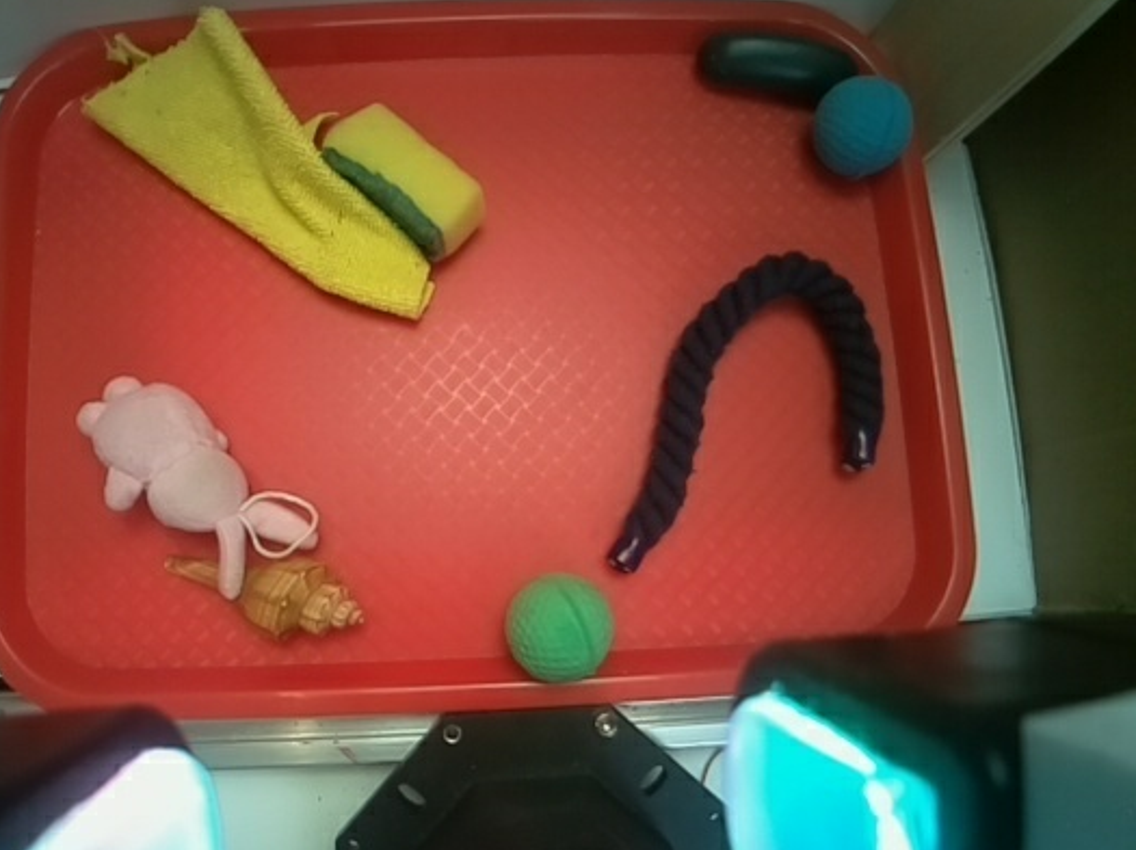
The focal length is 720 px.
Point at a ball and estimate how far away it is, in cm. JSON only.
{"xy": [559, 626], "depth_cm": 26.7}
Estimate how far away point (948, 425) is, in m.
0.293
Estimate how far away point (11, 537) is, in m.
0.285
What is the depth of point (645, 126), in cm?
31.3
